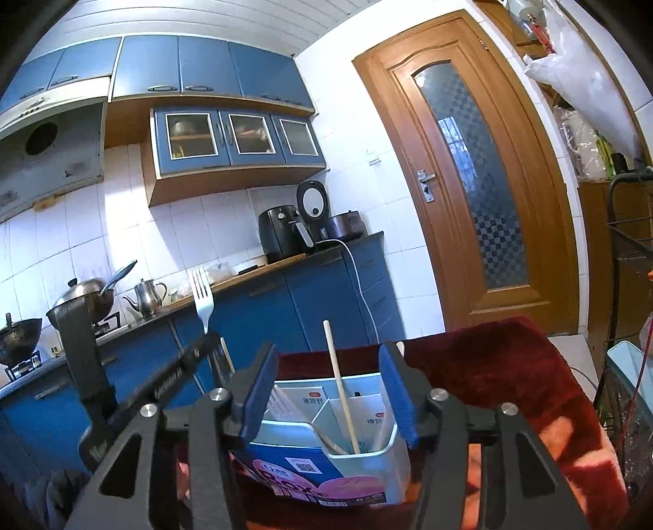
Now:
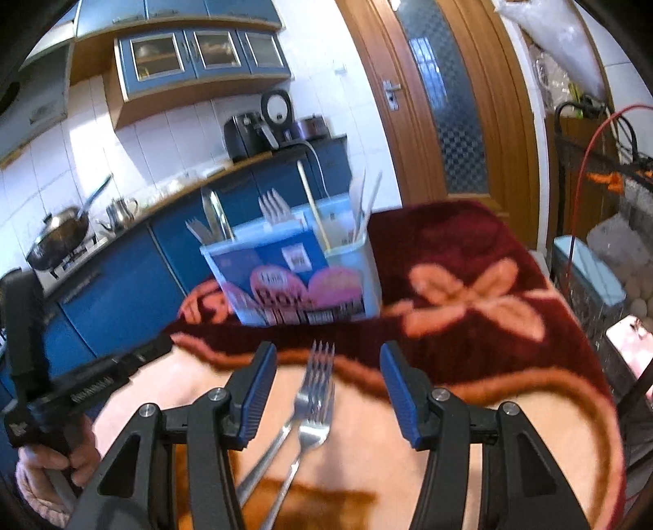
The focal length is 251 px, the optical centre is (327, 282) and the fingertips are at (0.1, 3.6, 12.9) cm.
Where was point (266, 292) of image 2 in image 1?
[270, 476]
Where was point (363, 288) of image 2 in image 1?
[386, 484]
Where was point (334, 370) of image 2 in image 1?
out of view
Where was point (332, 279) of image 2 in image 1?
[347, 484]
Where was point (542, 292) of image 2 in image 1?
[595, 456]
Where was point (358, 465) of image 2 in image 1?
out of view
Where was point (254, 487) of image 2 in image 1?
out of view
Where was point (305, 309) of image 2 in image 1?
[316, 496]
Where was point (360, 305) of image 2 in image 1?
[381, 497]
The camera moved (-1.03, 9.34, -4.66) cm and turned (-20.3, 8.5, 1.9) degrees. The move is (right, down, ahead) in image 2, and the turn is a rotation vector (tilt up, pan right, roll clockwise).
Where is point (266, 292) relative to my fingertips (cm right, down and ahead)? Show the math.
Same point in image 1: (270, 476)
Lens distortion: too large to triangulate
Depth ≈ 25.4 cm
Right of the camera = (x - centre x) × depth / focal length = (266 - 327) × 25.4 / 251 = -6.2 cm
Down from the camera = (y - centre y) × depth / focal length = (292 - 282) × 25.4 / 251 = 1.0 cm
Offset = (right, down, depth) - fingertips = (-6.2, 1.0, 25.4) - (0.1, 3.6, 12.9) = (-6.3, -2.6, 12.5) cm
Between the fingers? no
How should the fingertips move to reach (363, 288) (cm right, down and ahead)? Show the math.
Same point in image 1: (386, 484)
Lens distortion: too large to triangulate
Depth ≈ 24.6 cm
Right of the camera = (x - centre x) × depth / focal length = (363 - 327) × 24.6 / 251 = 3.5 cm
Down from the camera = (y - centre y) × depth / focal length = (288 - 282) × 24.6 / 251 = 0.6 cm
Offset = (right, down, depth) - fingertips = (3.5, 0.6, 24.6) - (0.1, 3.6, 12.9) = (3.4, -3.0, 11.7) cm
Between the fingers? no
